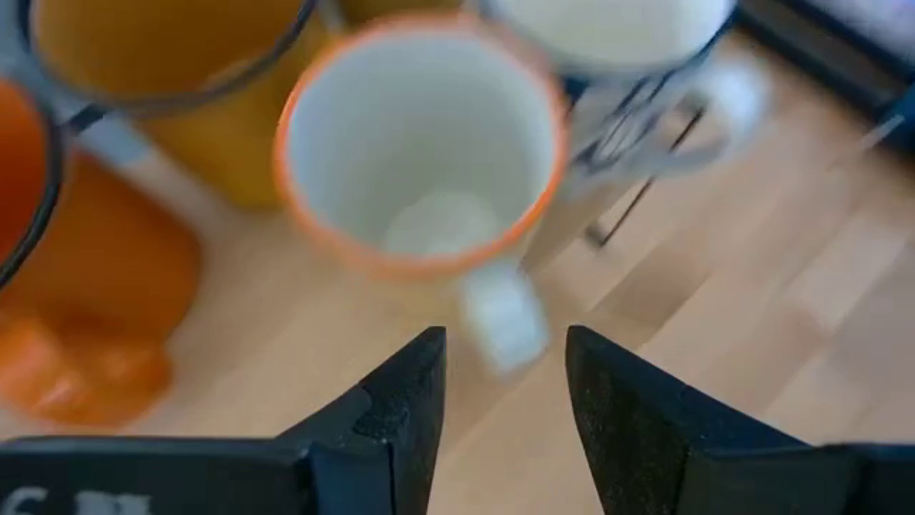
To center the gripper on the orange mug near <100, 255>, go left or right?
left
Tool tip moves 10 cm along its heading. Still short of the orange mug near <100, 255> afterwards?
no
